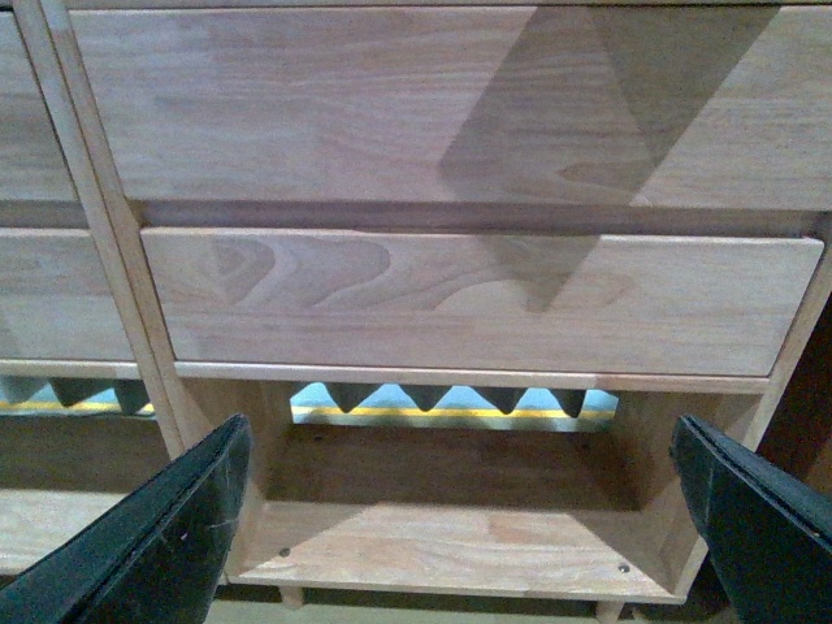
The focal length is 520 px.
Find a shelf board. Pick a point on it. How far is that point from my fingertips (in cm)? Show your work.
Where the fingertips would meet: at (456, 434), depth ~ 10.0 cm
Shelf board: at (397, 510), depth ~ 78.2 cm
Ahead = object depth - fingertip depth = 78.2 - 10.0 = 68.2 cm
Right of the fingertips ~ -3.7 cm
Down from the fingertips ~ 26.8 cm
Total distance = sqrt(ahead**2 + right**2 + down**2) = sqrt(68.2**2 + (-3.7)**2 + 26.8**2) = 73.4 cm
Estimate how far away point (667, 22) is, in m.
0.326
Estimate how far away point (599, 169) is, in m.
0.371
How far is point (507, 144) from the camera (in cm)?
36.5
